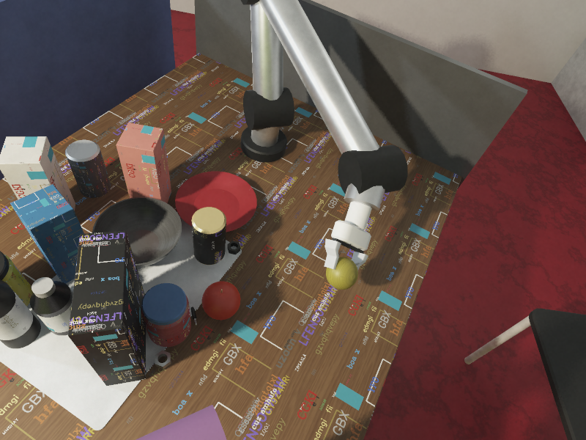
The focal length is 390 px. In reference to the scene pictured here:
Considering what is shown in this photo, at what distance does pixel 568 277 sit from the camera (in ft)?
6.597

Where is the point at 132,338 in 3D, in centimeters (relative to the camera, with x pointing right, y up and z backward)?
(-23.6, -17.5, -58.1)

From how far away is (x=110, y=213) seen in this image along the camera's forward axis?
825 mm

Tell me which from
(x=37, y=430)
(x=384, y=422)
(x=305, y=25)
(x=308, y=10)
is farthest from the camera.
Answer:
(x=384, y=422)

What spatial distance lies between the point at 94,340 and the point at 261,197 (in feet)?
1.774

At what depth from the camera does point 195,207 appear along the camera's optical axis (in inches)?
36.24

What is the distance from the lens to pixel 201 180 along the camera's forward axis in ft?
3.142

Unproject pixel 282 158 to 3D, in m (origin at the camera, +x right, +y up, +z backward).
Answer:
(-0.029, 0.169, -1.077)

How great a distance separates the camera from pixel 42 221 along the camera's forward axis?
24.86 inches

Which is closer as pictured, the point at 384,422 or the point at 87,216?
the point at 87,216

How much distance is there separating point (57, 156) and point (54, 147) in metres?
0.033

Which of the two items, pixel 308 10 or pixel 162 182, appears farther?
pixel 308 10

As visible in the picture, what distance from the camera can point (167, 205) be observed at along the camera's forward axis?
0.849m

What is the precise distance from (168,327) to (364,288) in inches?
16.67

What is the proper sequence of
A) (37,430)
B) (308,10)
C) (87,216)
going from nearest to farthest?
(37,430), (87,216), (308,10)

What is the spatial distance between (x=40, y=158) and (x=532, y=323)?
142.6 cm

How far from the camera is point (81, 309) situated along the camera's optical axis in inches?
20.14

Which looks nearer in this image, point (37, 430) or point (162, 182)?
point (37, 430)

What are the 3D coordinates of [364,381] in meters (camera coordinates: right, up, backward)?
(0.135, -0.305, -0.743)

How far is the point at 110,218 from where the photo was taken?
82.8 centimetres

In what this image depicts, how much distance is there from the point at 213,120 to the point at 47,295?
0.665 m

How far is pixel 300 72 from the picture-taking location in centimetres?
80.4

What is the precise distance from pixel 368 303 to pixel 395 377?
2.860ft
